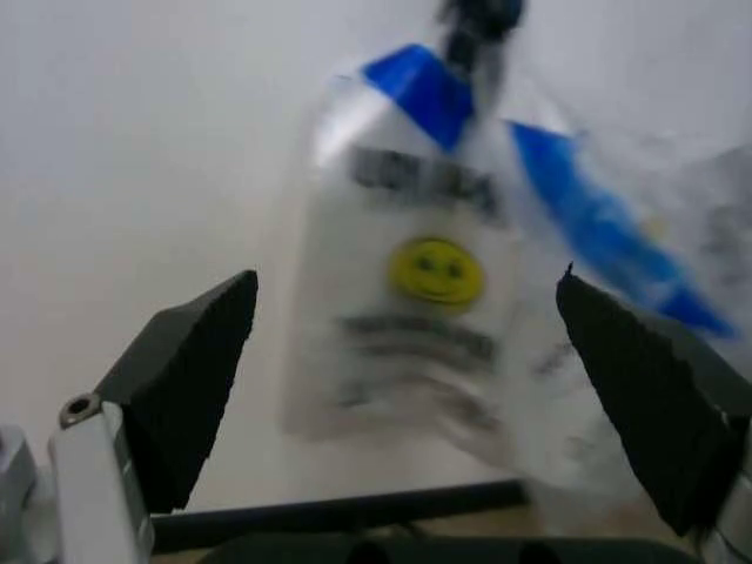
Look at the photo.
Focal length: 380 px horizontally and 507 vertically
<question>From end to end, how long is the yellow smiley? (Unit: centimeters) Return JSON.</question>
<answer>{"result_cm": 11.6}</answer>
